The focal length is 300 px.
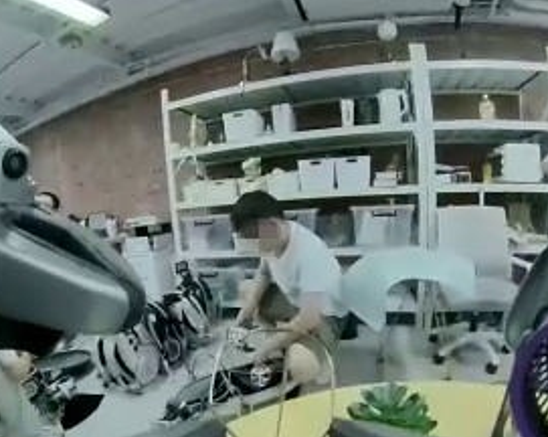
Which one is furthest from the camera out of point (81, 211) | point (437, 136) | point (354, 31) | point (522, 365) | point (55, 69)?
point (81, 211)

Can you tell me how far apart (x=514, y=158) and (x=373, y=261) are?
134.5 cm

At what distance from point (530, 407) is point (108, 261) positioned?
319mm

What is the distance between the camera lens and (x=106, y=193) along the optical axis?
11.693 ft

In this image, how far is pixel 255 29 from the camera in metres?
2.70

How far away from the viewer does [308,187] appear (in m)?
2.16

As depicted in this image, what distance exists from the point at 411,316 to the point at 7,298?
7.770ft

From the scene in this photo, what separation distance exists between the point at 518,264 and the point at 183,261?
2424mm

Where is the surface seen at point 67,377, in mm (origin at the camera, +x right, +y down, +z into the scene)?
(-1211, 878, 1411)

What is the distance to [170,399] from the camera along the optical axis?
1.20m

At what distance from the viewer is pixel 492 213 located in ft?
5.44

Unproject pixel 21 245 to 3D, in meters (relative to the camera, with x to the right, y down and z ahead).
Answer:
(-0.114, 0.008, 0.115)

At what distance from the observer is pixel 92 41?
268.7 centimetres

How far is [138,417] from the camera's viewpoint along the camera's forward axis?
1.21 metres

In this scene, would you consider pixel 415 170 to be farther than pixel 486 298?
Yes

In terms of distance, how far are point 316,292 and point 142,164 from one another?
2787mm

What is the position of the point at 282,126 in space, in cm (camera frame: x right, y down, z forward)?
(5.8, -67.4, 222.4)

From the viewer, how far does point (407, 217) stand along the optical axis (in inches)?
75.32

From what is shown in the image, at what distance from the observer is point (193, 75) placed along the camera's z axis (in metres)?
3.10

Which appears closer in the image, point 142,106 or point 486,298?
point 486,298

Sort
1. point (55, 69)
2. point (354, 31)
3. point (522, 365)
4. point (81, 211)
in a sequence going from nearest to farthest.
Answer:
1. point (522, 365)
2. point (354, 31)
3. point (55, 69)
4. point (81, 211)

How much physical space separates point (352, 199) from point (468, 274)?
1.30 meters
